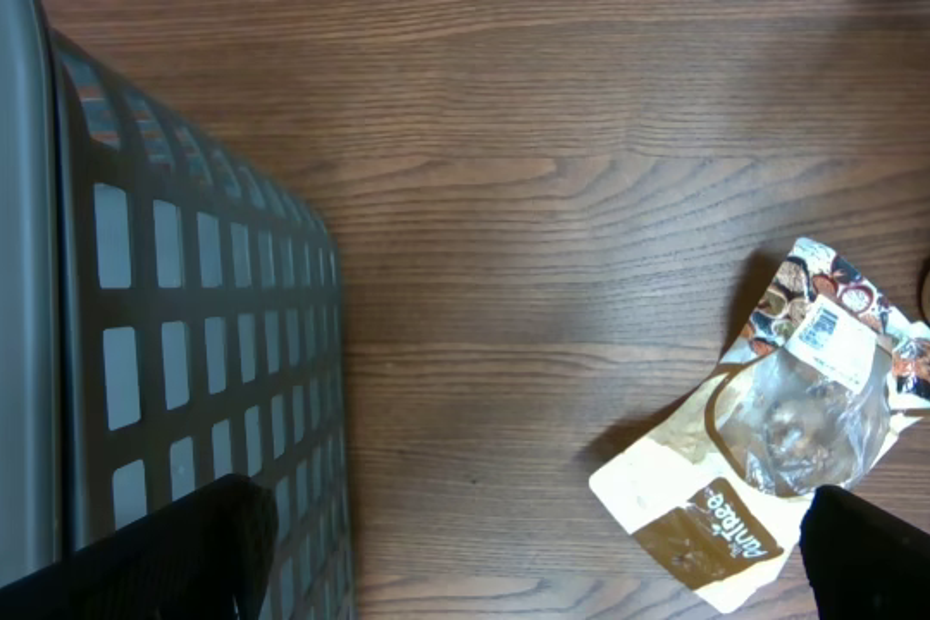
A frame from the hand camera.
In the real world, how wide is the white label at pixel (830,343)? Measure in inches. About 1.9in.
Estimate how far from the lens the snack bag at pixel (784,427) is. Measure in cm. About 33.6cm.
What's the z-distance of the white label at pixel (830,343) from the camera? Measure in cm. About 31.9cm.
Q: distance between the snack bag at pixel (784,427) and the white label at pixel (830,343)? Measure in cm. About 5.8cm.
